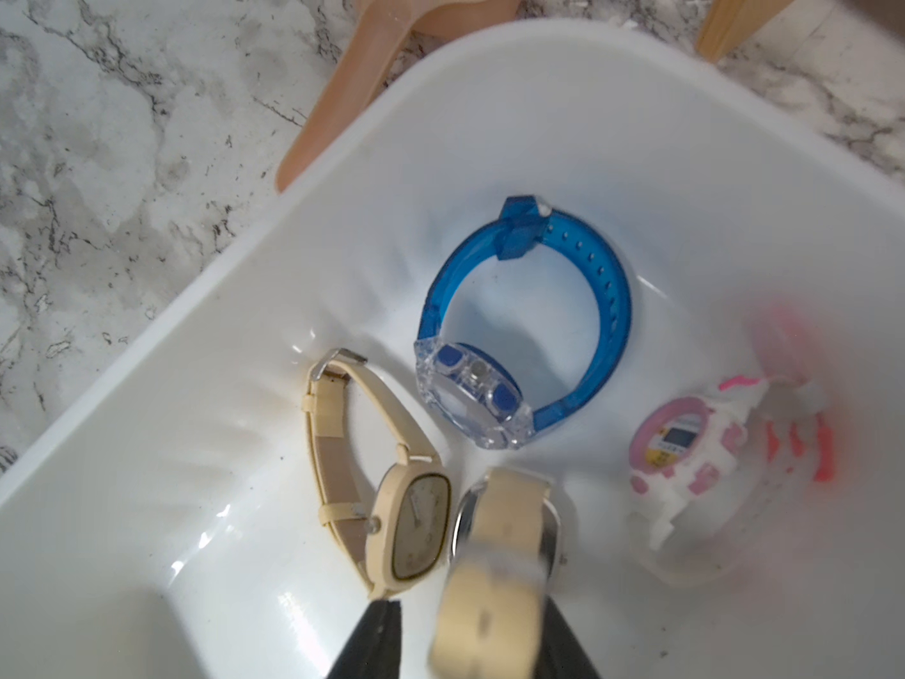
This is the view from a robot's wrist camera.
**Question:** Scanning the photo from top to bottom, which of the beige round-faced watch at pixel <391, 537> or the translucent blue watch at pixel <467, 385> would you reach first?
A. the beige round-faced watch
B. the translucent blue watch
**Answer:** B

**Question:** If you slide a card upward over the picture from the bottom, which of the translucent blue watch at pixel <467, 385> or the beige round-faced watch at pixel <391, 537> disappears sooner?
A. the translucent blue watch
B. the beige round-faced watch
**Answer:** B

